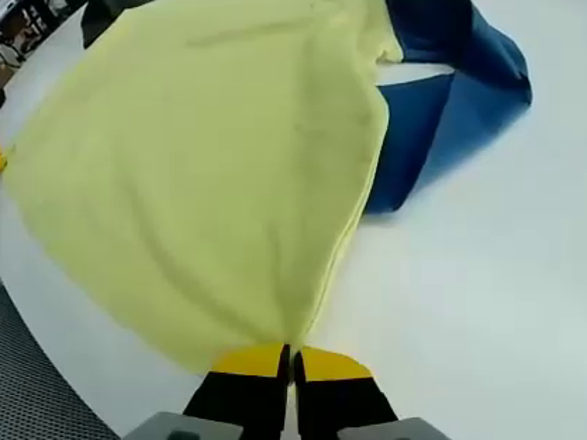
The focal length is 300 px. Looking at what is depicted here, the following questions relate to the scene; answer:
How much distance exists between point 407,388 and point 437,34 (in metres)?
0.227

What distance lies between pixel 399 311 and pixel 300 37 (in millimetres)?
199

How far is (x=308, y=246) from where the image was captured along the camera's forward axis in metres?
0.136

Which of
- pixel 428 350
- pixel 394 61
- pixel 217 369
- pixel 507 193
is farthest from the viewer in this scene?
pixel 394 61

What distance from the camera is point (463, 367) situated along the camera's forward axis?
108 millimetres

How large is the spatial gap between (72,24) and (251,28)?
45.0 centimetres

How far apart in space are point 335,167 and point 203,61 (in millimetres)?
143

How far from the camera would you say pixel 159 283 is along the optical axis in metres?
0.139

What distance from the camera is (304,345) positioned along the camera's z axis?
4.78 inches

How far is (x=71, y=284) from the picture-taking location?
0.472 feet

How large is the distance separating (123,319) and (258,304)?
0.251 ft

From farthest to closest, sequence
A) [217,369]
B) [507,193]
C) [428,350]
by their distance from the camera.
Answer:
[507,193] > [428,350] > [217,369]

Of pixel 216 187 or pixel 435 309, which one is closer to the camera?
pixel 435 309

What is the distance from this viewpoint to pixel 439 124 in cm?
14.9

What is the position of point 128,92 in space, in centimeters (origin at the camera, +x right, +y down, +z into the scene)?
(-13.5, -10.5, 20.0)

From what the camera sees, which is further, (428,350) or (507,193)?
(507,193)

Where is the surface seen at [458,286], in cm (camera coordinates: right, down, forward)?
(7.8, 3.2, 12.3)

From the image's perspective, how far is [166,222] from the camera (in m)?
0.151

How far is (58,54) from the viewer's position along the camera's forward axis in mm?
294

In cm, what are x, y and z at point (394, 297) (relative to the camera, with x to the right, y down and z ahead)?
(4.6, 3.5, 12.5)

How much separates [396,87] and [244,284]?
5.88 inches

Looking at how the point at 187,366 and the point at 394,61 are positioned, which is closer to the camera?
the point at 187,366

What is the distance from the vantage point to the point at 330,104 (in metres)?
0.164
